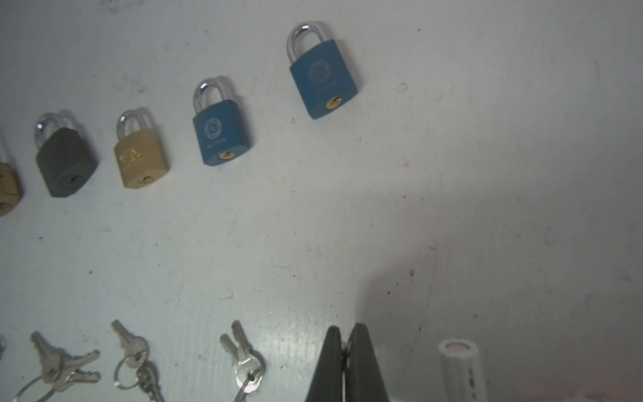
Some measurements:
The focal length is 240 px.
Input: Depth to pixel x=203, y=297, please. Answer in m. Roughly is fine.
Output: Pixel x=203, y=297 sits about 0.14 m away.
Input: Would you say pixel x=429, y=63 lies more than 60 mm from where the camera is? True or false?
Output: True
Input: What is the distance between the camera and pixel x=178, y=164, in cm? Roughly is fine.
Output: Estimated at 15 cm.
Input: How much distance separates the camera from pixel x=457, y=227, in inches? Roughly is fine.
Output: The camera is 4 in from pixel x=457, y=227.
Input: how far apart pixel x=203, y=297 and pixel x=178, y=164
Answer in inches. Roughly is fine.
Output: They're about 3 in apart.
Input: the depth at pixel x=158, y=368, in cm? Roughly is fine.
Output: Approximately 14 cm.
